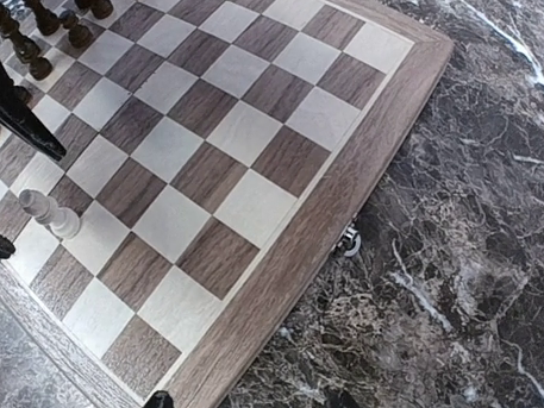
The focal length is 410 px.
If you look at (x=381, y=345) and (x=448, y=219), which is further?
(x=448, y=219)

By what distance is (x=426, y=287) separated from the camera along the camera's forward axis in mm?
214

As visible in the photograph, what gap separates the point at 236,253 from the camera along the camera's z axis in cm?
19.3

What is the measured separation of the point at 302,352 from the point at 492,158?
0.168 meters

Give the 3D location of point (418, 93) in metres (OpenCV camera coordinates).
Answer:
(0.083, -0.062, 0.216)

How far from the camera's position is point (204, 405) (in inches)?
6.65

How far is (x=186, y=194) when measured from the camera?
0.204 meters

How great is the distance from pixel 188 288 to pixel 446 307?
0.140 m

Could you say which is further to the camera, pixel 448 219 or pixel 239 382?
pixel 448 219

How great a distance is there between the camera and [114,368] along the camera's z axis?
17.6cm

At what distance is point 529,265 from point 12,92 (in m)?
0.277

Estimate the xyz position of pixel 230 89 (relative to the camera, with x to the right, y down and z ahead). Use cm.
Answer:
(-2.3, -6.5, 22.4)

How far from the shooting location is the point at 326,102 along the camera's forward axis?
0.713 ft

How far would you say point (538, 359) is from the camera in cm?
19.7

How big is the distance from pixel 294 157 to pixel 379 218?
0.203 ft

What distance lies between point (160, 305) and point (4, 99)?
0.116 meters

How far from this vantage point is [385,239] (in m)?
0.223

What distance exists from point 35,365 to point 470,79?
13.43 inches

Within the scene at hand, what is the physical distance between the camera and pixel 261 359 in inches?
8.06

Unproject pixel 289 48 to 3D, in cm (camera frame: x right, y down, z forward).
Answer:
(1.1, -9.3, 23.2)
